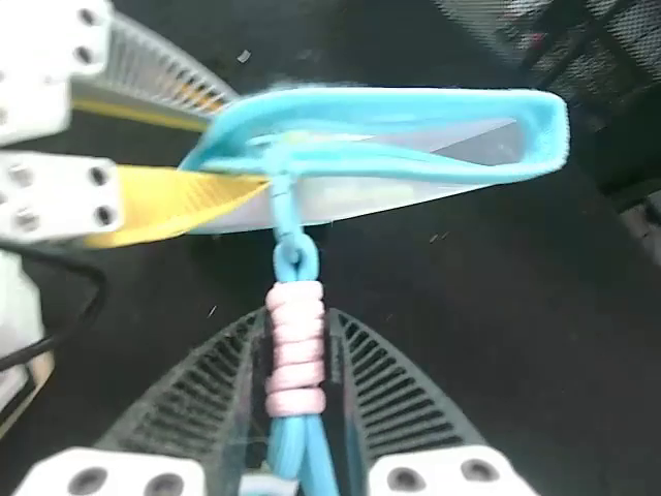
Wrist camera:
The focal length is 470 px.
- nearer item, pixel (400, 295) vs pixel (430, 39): Pixel (400, 295).
